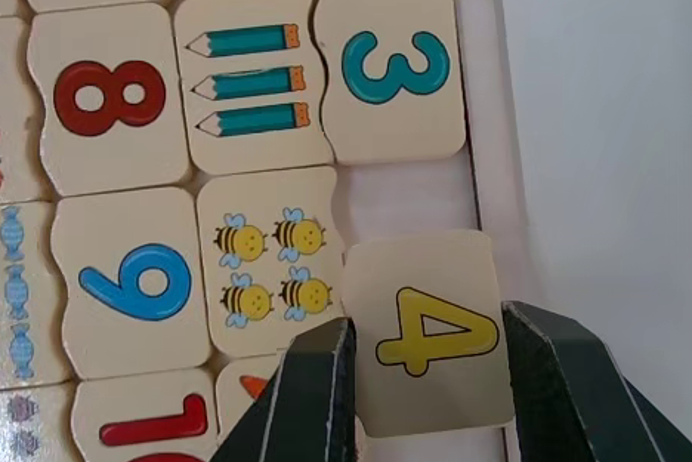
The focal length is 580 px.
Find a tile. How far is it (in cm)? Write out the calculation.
Location: (250, 61)
Edge pixels: (182, 89), (324, 72)
Size in pixels = sqrt((324 - 182)^2 + (89 - 72)^2) = 143 px
Real size: about 2.8 cm
Distance = focal length * real size / size in pixels = 580 * 2.8 / 143 = 11.4 cm
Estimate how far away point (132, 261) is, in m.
0.111
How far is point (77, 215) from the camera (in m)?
0.111
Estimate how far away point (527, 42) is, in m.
0.115
